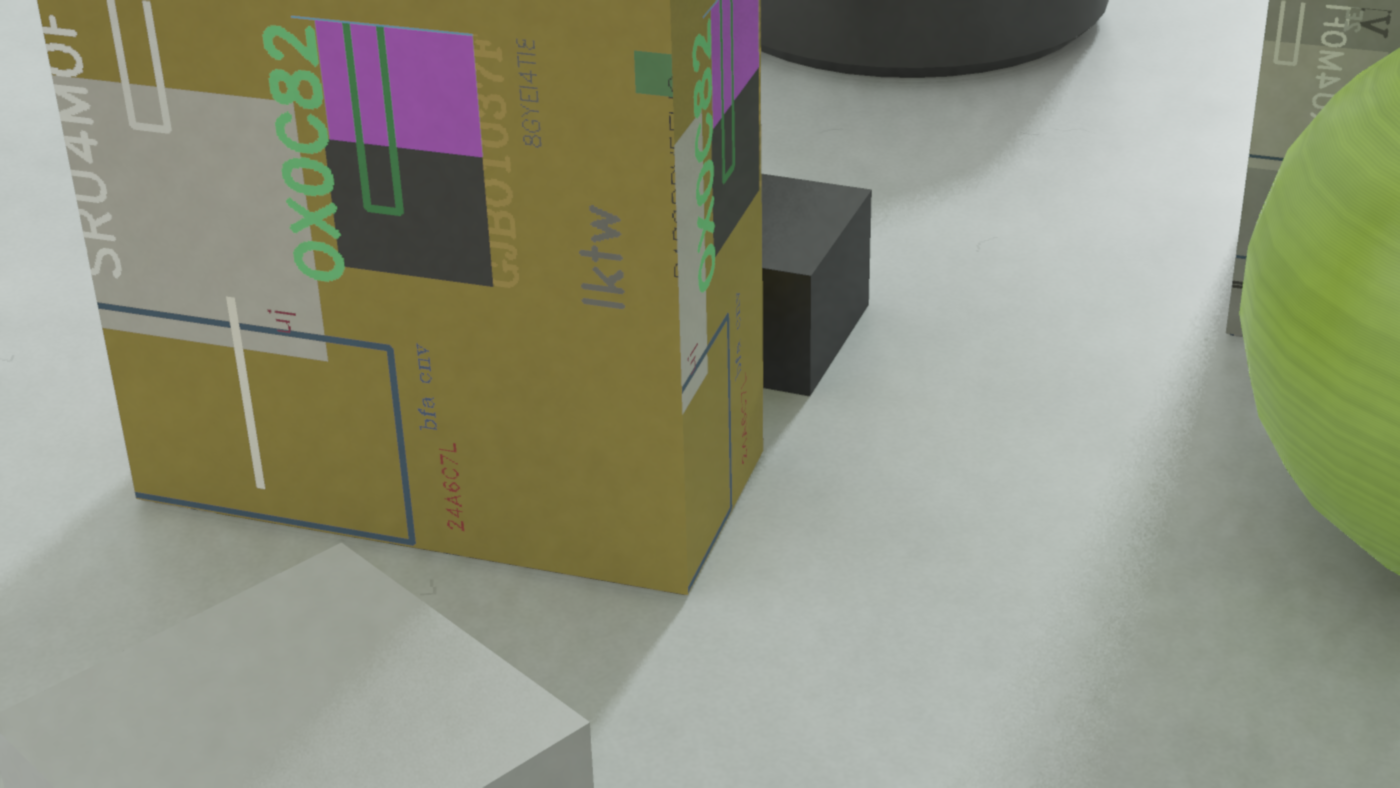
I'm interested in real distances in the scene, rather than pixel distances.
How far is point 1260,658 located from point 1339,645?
0.011 m

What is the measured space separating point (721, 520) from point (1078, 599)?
0.171 feet

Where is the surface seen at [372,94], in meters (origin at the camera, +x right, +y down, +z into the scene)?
(-0.041, -0.038, 0.260)

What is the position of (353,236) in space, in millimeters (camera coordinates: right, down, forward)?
(-46, -21, 273)

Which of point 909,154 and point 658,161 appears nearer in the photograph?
point 658,161

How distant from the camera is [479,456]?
28.5 cm

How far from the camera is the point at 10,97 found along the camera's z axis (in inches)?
17.47

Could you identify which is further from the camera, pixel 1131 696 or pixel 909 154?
pixel 909 154

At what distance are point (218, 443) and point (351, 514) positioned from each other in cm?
2.2

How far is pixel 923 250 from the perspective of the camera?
0.375 m

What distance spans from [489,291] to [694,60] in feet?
0.138

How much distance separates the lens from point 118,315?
29.2 centimetres

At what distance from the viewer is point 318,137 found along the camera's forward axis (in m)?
0.266

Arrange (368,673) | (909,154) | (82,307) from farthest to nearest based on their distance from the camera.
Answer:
(909,154) > (82,307) > (368,673)

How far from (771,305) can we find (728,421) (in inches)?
1.46

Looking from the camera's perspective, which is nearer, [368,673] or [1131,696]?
[368,673]

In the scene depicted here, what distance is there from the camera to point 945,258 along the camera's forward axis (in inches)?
14.64

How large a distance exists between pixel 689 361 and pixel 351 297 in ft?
0.154

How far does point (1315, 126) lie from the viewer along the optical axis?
272 millimetres

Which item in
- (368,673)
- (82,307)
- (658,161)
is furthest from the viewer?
(82,307)

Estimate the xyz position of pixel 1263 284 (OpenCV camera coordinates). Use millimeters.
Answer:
(73, -14, 268)

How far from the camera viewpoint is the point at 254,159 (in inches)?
10.68

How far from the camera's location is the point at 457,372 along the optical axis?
0.279 metres
